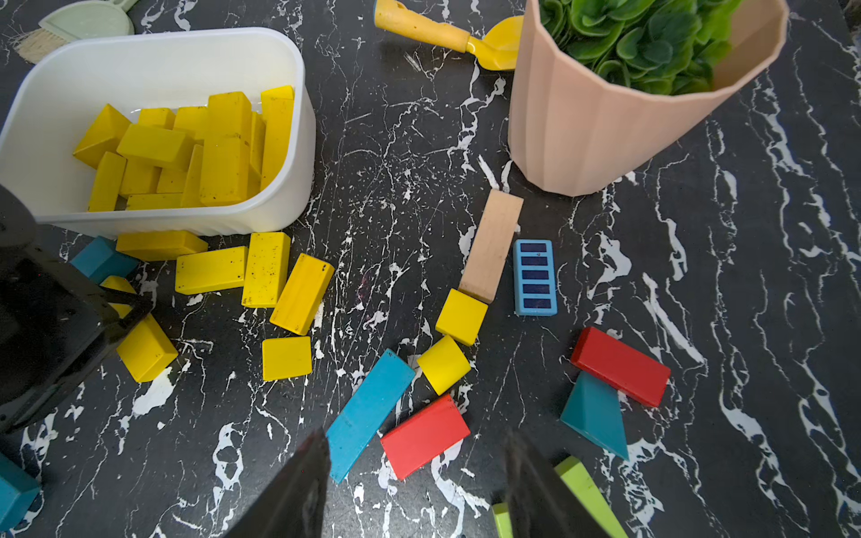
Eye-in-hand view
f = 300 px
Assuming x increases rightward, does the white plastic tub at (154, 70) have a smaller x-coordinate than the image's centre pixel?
yes
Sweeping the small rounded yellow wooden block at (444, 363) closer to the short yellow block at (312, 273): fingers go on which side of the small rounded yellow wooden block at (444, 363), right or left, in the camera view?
right
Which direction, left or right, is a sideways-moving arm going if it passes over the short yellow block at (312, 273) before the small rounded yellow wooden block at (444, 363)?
right
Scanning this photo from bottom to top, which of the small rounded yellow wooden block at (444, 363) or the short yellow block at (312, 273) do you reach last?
the short yellow block
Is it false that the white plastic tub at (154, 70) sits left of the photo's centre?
no
